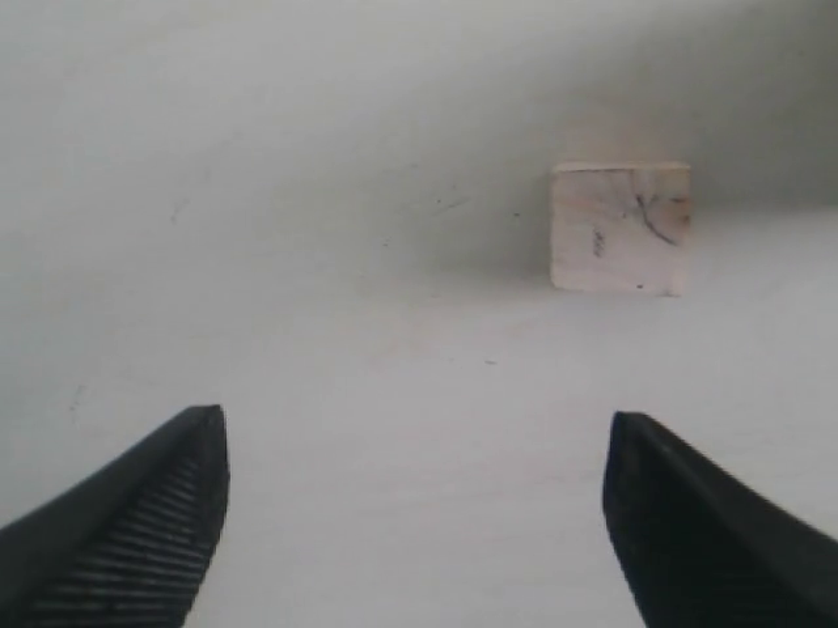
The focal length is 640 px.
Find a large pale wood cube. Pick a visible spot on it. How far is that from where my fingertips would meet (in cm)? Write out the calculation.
Where the fingertips would meet: pixel (425, 456), depth ≈ 12.0 cm
Large pale wood cube: pixel (621, 215), depth ≈ 19.6 cm
Forward = object depth - fingertip depth = 19.6 - 12.0 = 7.6 cm
Right of the fingertips ≈ 6.0 cm
Down from the fingertips ≈ -5.3 cm
Straight-line distance = √(forward² + right² + down²) = √(7.6² + 6.0² + (-5.3)²) = 11.0 cm
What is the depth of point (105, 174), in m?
0.292
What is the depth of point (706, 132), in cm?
21.9
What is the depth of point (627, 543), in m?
0.109
